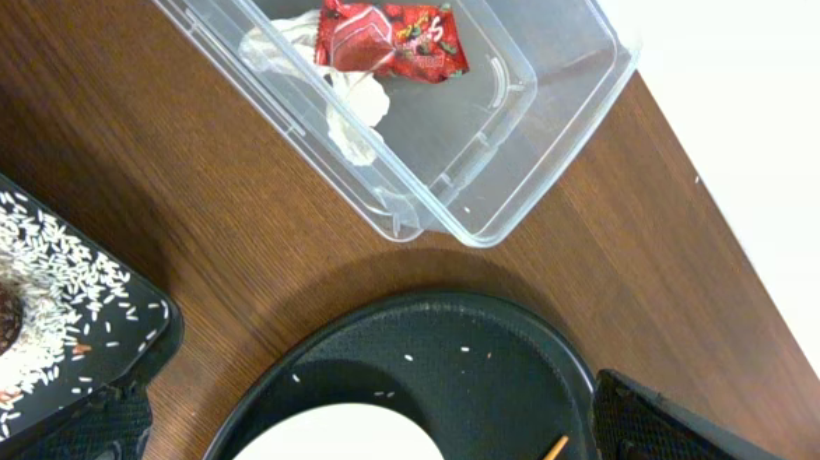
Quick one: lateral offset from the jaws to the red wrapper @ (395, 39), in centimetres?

right: 1.4 centimetres

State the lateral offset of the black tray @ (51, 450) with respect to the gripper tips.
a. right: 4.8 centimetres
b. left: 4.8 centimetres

b.

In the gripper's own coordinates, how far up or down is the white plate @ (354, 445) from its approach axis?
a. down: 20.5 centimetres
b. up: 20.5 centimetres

a.

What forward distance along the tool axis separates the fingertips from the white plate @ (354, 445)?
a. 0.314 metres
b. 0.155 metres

b.

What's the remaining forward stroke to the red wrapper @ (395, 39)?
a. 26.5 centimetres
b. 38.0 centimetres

a.

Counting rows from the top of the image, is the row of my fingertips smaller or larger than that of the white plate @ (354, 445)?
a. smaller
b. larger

a.

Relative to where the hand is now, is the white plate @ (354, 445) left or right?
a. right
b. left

b.

